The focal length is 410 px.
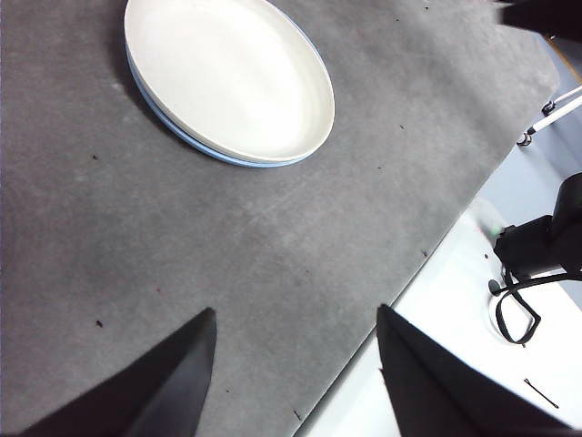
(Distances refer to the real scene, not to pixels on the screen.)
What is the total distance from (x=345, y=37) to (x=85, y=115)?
0.331m

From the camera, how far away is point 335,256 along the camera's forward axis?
38.8 centimetres

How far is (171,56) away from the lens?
36.7cm

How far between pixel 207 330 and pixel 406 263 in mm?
346

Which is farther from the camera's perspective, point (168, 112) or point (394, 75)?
point (394, 75)

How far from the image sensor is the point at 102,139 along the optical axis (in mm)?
317

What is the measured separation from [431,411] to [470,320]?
1.309ft

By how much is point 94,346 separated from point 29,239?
81 millimetres

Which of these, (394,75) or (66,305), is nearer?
(66,305)

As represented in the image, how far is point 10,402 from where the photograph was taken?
0.236 metres

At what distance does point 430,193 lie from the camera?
489mm

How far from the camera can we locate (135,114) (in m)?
0.339

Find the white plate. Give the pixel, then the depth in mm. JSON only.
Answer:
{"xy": [227, 78], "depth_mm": 396}

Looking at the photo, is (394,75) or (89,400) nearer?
(89,400)

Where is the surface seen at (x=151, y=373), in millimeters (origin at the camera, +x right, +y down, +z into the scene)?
(-30, 32, 85)

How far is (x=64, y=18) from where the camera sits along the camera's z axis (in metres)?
0.338

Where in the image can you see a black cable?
[518, 314]

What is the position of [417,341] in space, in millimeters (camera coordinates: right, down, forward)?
(28, 29, 97)

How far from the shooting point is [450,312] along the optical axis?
1.419ft
